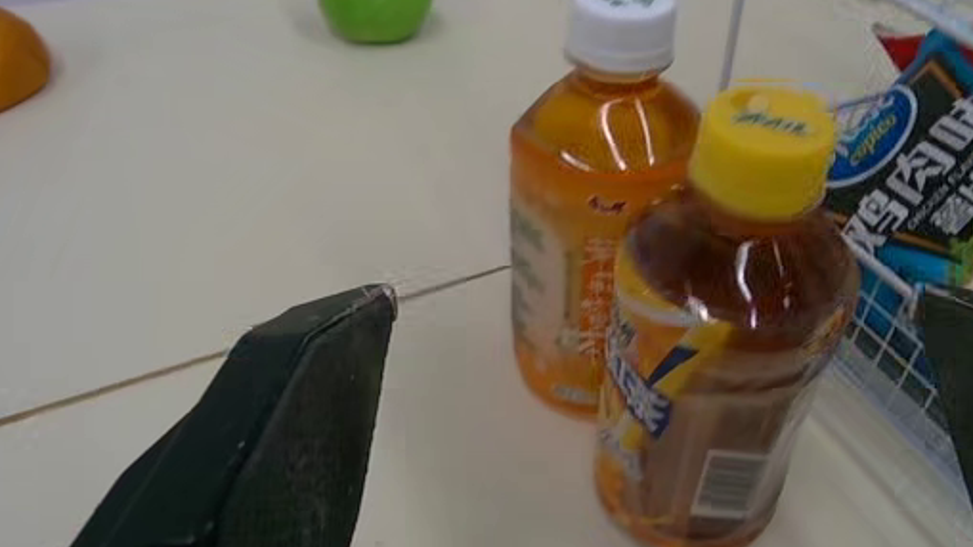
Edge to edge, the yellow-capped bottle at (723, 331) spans 5.7 centimeters.
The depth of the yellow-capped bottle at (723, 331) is 17.5 centimeters.
